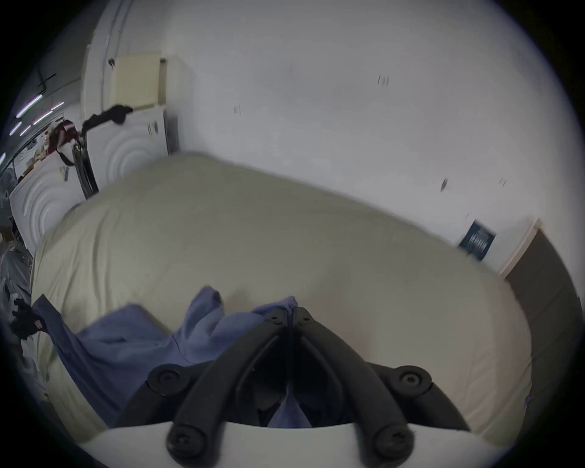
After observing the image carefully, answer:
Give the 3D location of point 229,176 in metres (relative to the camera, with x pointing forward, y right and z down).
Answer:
(0.652, -0.259, -0.237)

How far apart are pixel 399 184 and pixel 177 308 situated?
773mm

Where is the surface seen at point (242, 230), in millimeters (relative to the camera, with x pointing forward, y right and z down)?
(406, -121, -9)

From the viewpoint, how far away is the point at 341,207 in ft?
1.82

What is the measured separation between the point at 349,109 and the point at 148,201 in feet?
2.58

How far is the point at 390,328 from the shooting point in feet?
0.82

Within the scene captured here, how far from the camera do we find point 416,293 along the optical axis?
313 mm

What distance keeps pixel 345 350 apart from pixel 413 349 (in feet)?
0.95

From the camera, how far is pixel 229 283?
11.48 inches

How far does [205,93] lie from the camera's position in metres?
0.70

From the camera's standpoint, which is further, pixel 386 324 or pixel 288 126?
pixel 288 126

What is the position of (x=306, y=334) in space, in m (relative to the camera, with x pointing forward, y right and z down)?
(0.077, 0.007, 0.050)

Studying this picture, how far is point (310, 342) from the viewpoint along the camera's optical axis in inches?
2.82

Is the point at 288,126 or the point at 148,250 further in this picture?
the point at 288,126

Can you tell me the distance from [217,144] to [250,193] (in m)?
0.59

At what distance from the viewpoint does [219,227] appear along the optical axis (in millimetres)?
404

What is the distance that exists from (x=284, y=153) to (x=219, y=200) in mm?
401

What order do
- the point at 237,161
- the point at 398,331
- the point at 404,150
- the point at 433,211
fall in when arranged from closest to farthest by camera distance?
the point at 398,331 < the point at 404,150 < the point at 433,211 < the point at 237,161

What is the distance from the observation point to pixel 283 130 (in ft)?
2.20

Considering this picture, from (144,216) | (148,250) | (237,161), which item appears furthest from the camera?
(237,161)

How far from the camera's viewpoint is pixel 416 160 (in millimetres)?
499

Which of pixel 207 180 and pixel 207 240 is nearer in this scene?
pixel 207 240

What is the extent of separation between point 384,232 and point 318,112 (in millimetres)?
512
